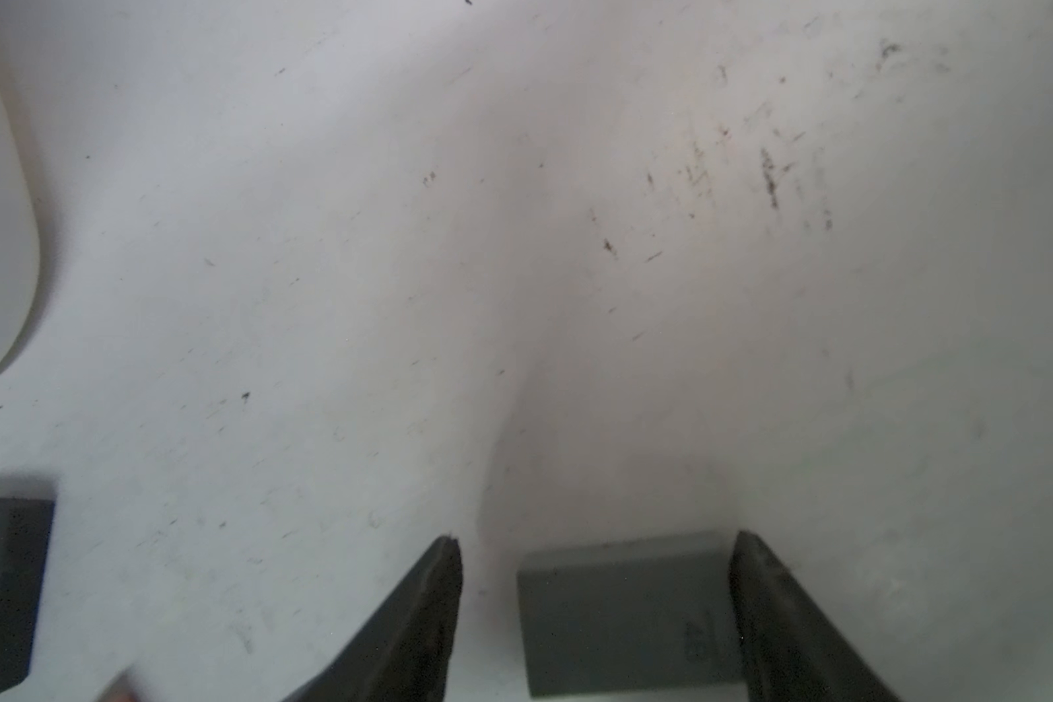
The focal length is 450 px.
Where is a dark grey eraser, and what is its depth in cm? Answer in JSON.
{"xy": [626, 611], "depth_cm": 9.0}
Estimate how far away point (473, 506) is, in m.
0.104
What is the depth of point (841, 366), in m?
0.096
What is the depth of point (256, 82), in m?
0.128
